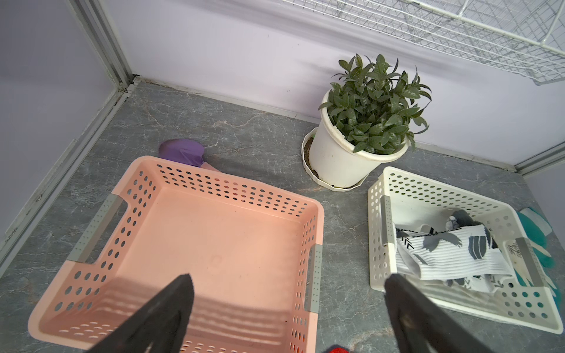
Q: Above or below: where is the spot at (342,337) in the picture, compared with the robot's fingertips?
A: Below
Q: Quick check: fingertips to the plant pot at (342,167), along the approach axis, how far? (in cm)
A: About 27.2cm
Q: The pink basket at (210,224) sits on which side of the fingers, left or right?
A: Left
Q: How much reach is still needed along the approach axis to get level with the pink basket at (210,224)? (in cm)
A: About 21.2cm
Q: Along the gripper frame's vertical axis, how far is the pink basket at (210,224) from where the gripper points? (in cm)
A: 14.5cm down
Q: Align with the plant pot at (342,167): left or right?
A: Right
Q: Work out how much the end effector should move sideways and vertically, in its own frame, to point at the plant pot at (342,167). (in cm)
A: 10.7cm right, 6.8cm down
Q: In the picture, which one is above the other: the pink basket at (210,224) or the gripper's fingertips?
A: The pink basket at (210,224)
